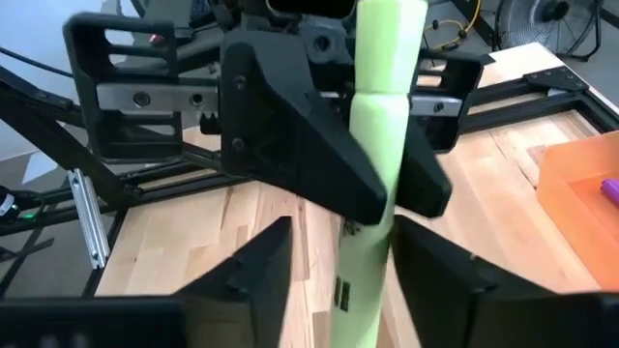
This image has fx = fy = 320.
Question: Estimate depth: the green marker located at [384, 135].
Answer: 0.086 meters

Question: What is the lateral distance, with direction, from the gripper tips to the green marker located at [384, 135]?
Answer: right: 0.009 meters

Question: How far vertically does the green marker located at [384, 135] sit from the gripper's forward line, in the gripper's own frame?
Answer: up: 0.035 meters

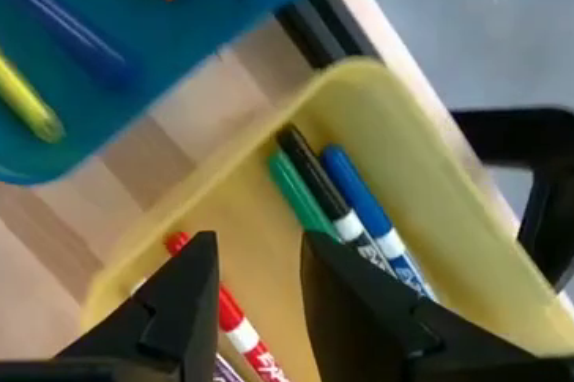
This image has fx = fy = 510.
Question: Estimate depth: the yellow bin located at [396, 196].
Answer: 0.222 meters

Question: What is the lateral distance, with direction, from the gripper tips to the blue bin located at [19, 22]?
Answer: left: 0.085 meters

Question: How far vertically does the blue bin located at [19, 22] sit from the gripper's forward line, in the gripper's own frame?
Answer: up: 0.037 meters

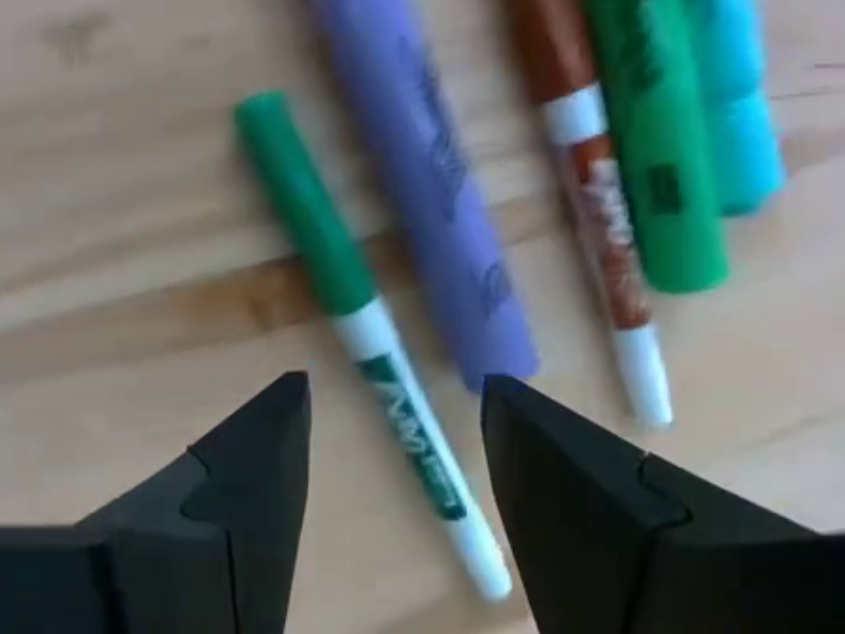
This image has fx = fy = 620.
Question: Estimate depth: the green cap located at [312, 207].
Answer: 0.126 meters

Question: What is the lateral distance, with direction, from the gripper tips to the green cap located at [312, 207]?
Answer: left: 0.018 meters

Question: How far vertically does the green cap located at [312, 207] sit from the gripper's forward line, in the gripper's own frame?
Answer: up: 0.030 meters

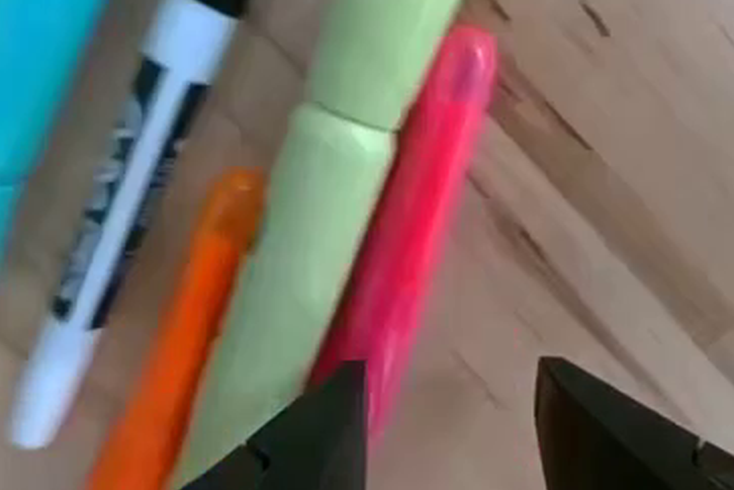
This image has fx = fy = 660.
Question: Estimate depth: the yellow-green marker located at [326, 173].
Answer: 0.099 meters

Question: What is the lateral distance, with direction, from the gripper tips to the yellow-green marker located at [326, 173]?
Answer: left: 0.021 meters

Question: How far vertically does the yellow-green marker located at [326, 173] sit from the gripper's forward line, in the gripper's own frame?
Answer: up: 0.035 meters

